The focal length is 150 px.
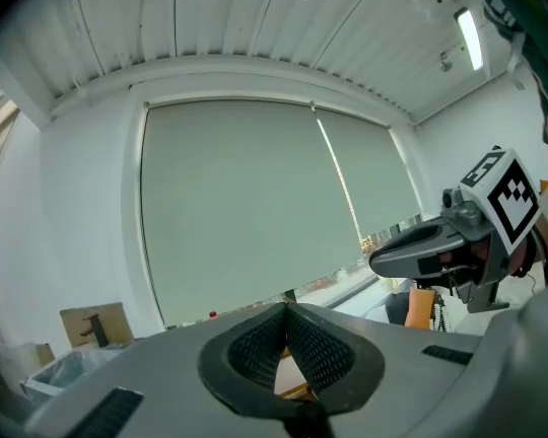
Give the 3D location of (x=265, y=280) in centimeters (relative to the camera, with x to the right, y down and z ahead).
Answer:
(-6.7, 45.2, 107.4)

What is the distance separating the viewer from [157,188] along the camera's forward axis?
3.255 ft

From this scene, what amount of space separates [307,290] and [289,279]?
0.366 metres

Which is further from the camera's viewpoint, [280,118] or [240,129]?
[280,118]

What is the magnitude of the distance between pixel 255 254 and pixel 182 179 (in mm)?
791

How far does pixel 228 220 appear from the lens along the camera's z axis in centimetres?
110.0

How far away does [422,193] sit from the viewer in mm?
2049

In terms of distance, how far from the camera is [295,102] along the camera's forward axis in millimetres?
1603

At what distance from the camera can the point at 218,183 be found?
1.140 metres

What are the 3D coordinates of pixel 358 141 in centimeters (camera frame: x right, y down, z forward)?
(117.0, -111.1, 184.9)

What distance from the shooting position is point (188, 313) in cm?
86.4

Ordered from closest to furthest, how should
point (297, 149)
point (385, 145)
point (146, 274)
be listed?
point (146, 274) < point (297, 149) < point (385, 145)

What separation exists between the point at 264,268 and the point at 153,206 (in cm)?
92.9

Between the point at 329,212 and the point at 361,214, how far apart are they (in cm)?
46.2

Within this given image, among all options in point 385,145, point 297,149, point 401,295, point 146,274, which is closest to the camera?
point 146,274

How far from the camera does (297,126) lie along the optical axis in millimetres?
1536

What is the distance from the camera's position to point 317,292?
1372mm

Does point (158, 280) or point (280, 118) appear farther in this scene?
point (280, 118)

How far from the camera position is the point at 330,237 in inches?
52.44

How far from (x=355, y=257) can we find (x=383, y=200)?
0.950 metres

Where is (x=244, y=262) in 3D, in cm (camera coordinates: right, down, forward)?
(-21.7, 30.8, 106.2)

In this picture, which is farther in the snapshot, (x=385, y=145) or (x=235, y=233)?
(x=385, y=145)

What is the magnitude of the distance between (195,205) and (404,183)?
9.825ft
